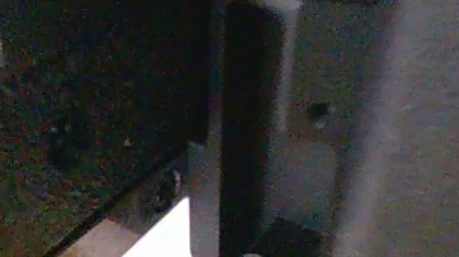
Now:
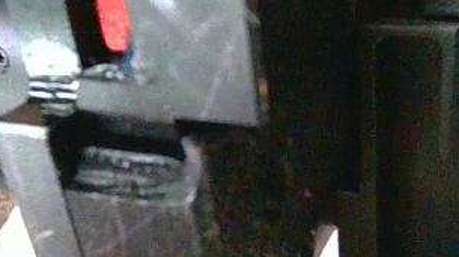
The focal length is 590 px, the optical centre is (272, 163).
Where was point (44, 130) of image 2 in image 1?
moved
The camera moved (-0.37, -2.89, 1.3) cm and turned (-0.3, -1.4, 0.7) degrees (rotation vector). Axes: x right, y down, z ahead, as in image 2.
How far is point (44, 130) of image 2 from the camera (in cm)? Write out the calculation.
Match in image 1: it moved, so can't triangulate
Depth: about 4.1 cm
